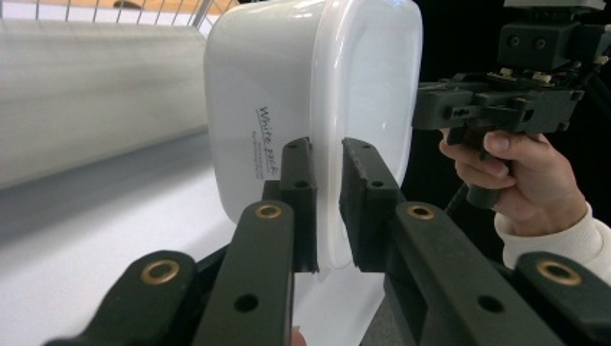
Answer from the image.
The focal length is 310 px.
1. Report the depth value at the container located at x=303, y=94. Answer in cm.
Around 12.4 cm.
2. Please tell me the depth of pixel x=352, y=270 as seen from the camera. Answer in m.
Approximately 0.417 m.
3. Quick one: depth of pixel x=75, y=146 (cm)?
About 26.5 cm from the camera.
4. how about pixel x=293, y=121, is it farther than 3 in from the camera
yes
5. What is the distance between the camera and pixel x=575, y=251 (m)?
The depth is 0.281 m.
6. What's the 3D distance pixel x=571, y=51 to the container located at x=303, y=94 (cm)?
Close to 22.0 cm.
